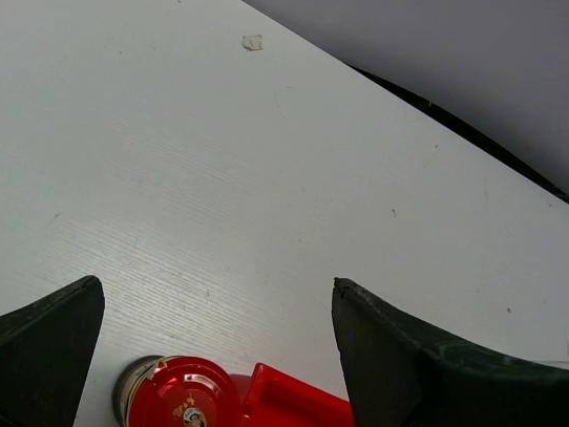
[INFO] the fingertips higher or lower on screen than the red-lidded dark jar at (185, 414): Higher.
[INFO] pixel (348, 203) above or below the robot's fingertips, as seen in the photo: Above.
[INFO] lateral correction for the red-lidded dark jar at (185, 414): Left.
